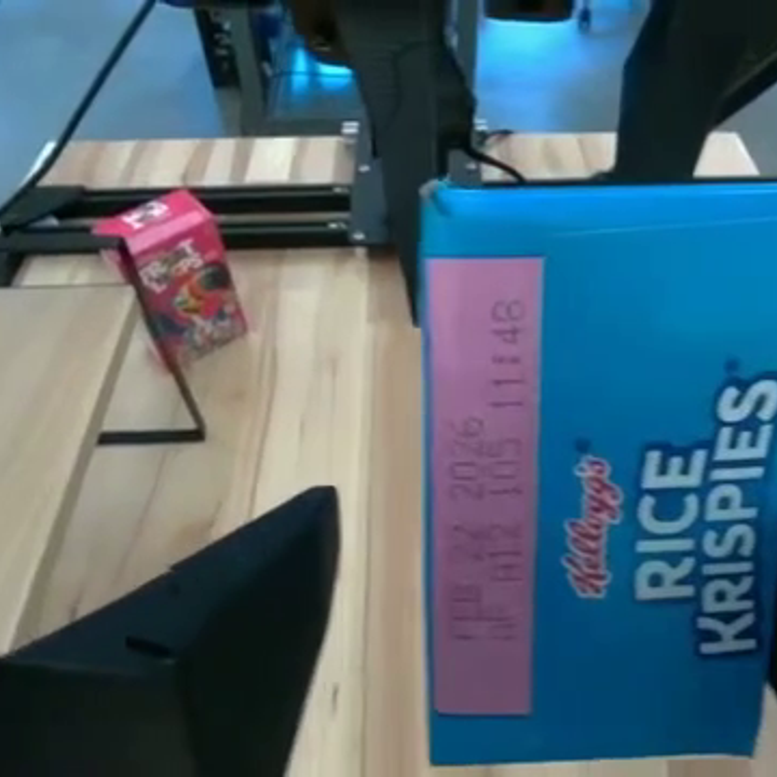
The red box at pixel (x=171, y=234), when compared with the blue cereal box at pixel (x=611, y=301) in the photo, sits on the left.
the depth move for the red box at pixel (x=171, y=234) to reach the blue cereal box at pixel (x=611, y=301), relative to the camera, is closer
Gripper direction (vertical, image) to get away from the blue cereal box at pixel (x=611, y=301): down.
